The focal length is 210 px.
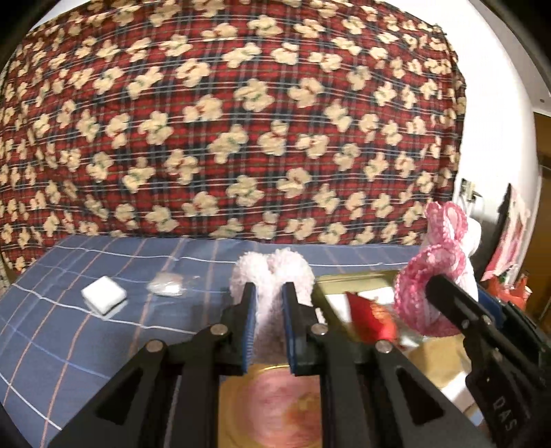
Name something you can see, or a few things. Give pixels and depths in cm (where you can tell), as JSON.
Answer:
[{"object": "shallow gold metal tin", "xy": [362, 277], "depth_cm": 33.3}, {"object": "fluffy pale pink sock", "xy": [271, 275], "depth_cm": 12.7}, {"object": "blue checked cloth", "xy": [69, 344]}, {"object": "white box", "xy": [103, 299], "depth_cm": 21.6}]

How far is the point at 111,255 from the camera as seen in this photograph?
0.359 m

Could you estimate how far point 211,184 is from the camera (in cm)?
42.4

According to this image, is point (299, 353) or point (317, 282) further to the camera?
point (317, 282)

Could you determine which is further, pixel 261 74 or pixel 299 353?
pixel 261 74

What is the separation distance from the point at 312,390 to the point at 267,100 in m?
0.462

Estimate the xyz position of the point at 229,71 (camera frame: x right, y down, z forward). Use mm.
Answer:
(-81, -329, 323)

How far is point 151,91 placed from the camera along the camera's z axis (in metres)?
0.303

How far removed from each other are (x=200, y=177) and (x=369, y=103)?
1.470 feet

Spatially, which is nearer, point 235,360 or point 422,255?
point 235,360

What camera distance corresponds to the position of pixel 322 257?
1.566ft

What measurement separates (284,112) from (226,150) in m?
0.144

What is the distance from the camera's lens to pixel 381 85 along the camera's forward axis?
0.393m

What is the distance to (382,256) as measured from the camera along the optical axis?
0.516 meters

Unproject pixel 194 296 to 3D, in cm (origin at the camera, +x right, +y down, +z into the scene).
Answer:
(-11.6, 9.4, 30.4)

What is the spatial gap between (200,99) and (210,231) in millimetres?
296

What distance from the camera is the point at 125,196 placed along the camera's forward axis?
389mm

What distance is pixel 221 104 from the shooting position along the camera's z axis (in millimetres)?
350
